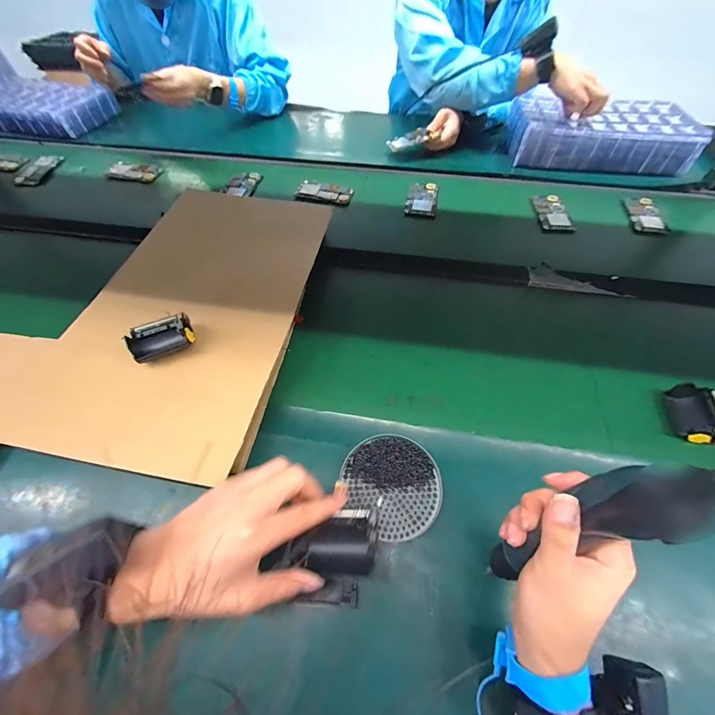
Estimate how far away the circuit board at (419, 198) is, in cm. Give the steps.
Endpoints: (428, 182), (429, 218)
Physical size: about 7.9 cm
Size in the image = sqrt((429 - 428)^2 + (218 - 182)^2) = 36 px
Focal length: about 330 px
Depth = focal length * physical size / size in the image = 330 * 7.9 / 36 = 72.4 cm
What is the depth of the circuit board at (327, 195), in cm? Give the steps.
Endpoints: (297, 189), (352, 198)
Physical size: about 12.4 cm
Size in the image = sqrt((352 - 297)^2 + (198 - 189)^2) = 56 px
Depth = focal length * physical size / size in the image = 330 * 12.4 / 56 = 73.1 cm
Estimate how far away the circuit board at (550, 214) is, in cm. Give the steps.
Endpoints: (530, 198), (574, 231)
Physical size: about 11.5 cm
Size in the image = sqrt((574 - 530)^2 + (231 - 198)^2) = 55 px
Depth = focal length * physical size / size in the image = 330 * 11.5 / 55 = 69.0 cm
